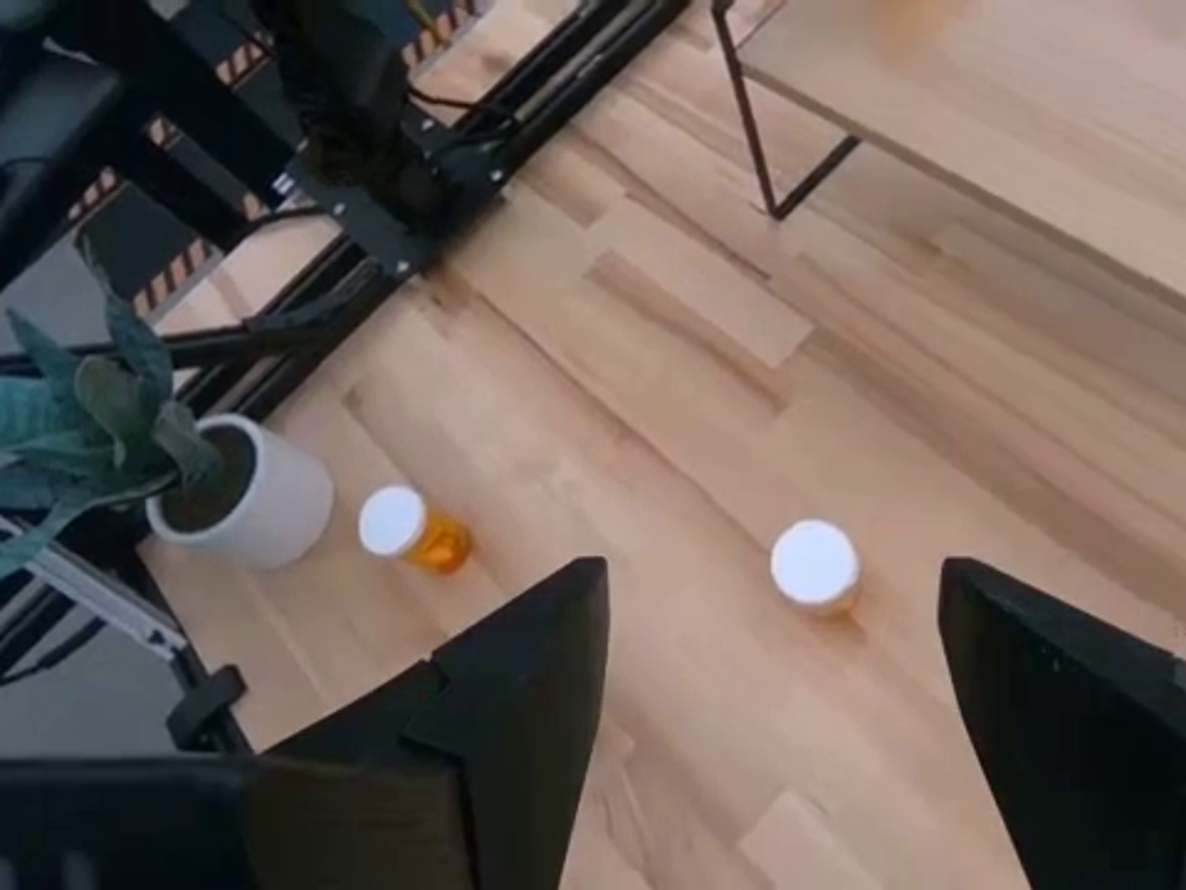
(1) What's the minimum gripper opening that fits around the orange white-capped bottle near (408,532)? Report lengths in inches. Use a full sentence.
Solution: To fit around the orange white-capped bottle near (408,532), the fingers should spread 1.5 in.
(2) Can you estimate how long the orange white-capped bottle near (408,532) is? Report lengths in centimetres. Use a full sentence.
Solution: The estimate for the length of the orange white-capped bottle near (408,532) is 7.4 cm.
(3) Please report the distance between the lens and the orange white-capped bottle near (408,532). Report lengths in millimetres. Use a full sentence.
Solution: Looking through the camera, the orange white-capped bottle near (408,532) is about 485 mm away.
